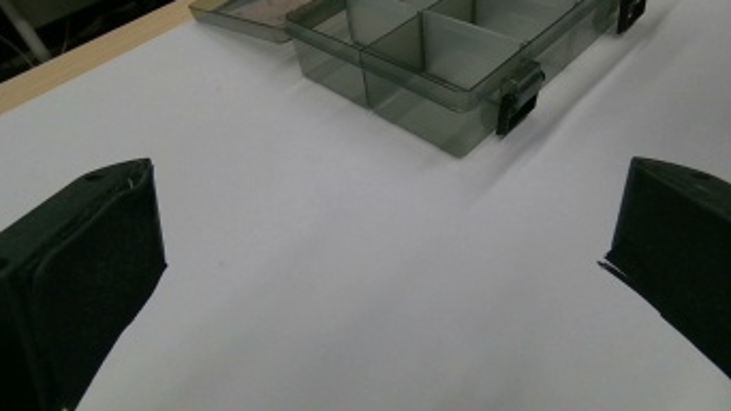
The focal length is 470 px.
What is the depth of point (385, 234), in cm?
20.3
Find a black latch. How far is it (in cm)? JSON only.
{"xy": [520, 99], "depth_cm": 21.8}
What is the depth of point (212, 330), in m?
0.183
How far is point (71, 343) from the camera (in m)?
0.065
